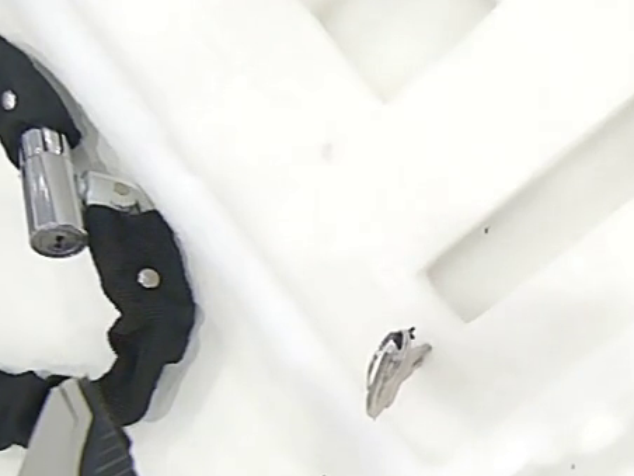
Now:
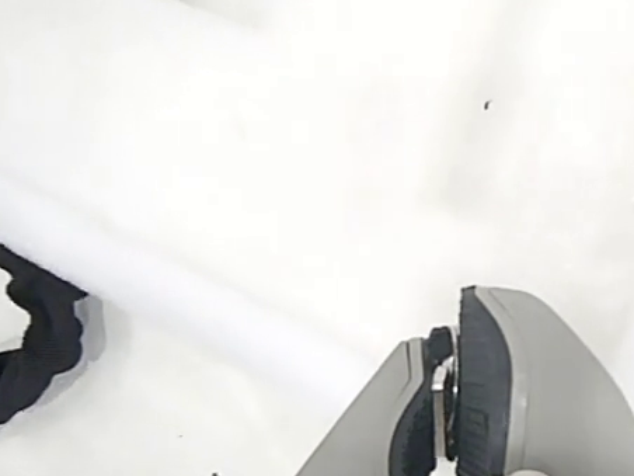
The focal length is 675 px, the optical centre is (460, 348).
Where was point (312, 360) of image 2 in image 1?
out of view
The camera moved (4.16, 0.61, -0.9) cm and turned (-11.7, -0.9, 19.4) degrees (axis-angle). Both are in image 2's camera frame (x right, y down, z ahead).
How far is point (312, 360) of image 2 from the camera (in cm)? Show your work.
In image 1: out of view, so can't triangulate
Depth ≈ 28.4 cm
